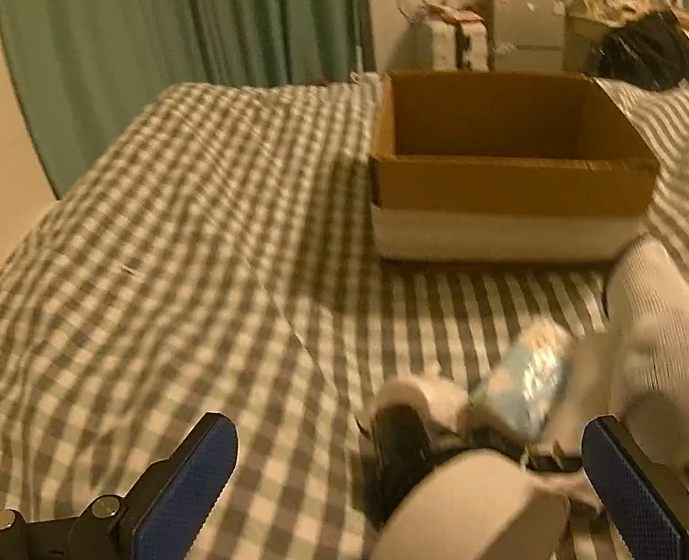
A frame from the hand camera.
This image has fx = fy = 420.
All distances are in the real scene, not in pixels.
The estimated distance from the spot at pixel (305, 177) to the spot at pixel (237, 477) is 12.6 inches.
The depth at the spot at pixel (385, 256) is 12.6 inches.
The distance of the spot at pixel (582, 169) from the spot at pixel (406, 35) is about 82.0 inches.
